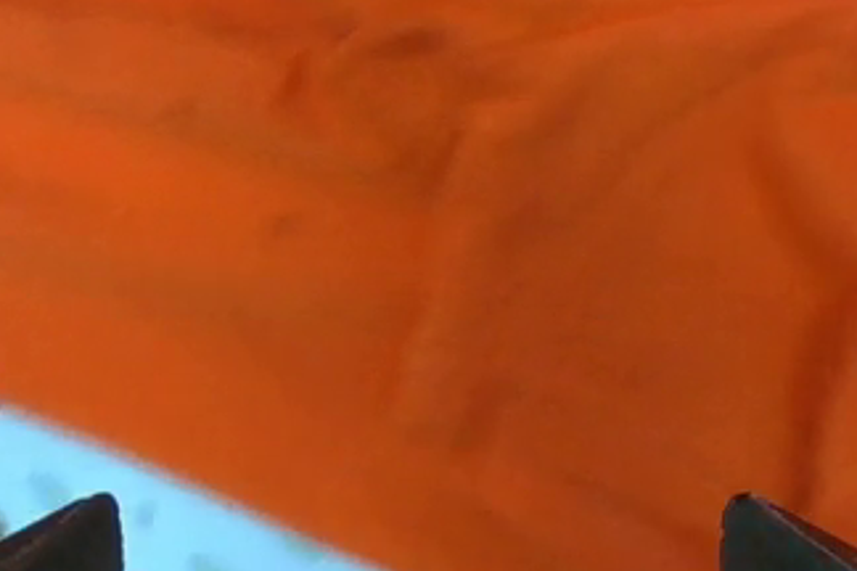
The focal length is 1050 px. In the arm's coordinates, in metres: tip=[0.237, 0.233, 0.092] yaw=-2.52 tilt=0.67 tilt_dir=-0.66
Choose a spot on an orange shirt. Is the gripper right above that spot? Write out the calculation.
Orange shirt: at (493, 157)
Spot straight below the gripper: (503, 398)
Offset right in the image ≈ -0.003 m
Offset up in the image ≈ 0.051 m
Image right, in the arm's axes = (cos(yaw), sin(yaw)) = (cos(-2.52), sin(-2.52)) = (-0.813, -0.582)
Image up, in the arm's axes = (-sin(yaw), cos(yaw)) = (0.582, -0.813)
Move = offset right · image right + offset up · image up = -0.003 · (-0.813, -0.582) + 0.051 · (0.582, -0.813) = (0.032, -0.040) m
Target = tip + move = (0.237, 0.233) + (0.032, -0.040) = (0.269, 0.193) m
Distance to move = √(0.032² + (-0.040)²) = 0.051 m
Lined up (within 0.02 m)? 0.051 ≥ 0.02, so no
